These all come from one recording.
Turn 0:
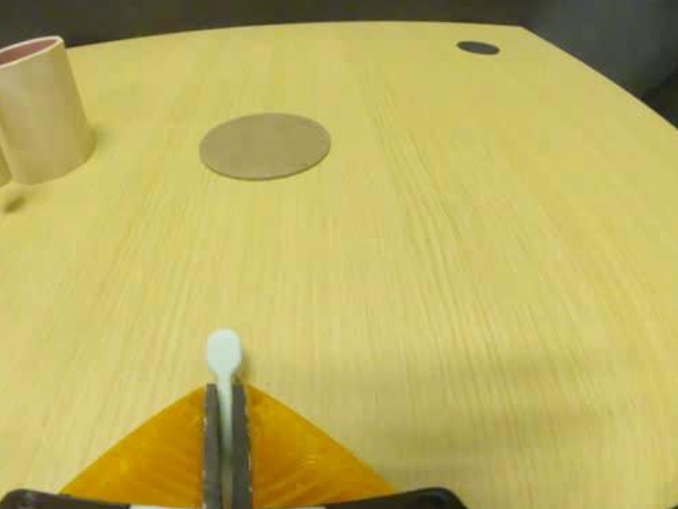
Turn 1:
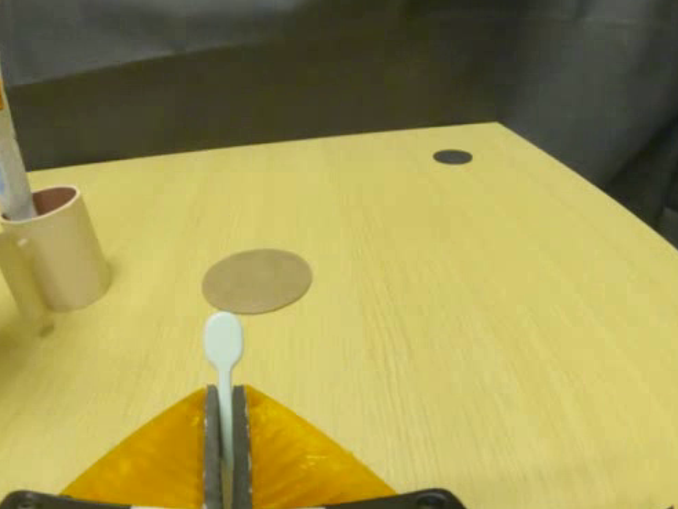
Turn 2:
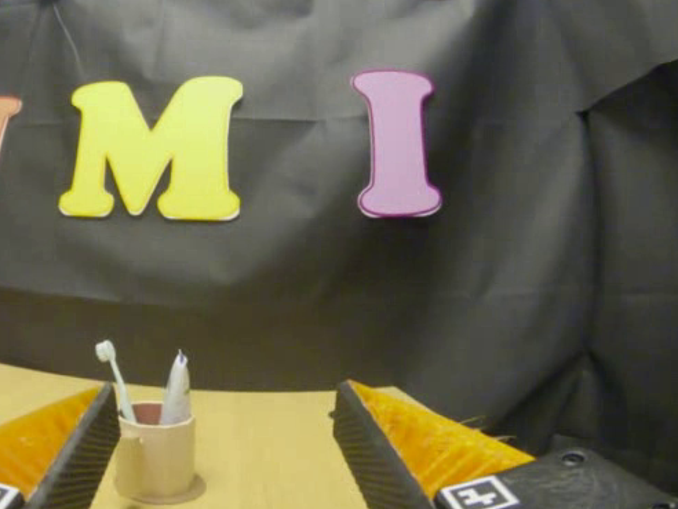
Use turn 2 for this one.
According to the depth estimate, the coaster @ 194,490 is 0.41 m from the camera.
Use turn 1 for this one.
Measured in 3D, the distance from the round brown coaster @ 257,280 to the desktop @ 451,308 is 0.17 m.
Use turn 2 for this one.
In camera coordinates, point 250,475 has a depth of 0.46 m.
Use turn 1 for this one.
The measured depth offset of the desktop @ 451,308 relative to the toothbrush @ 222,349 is 0.18 m.
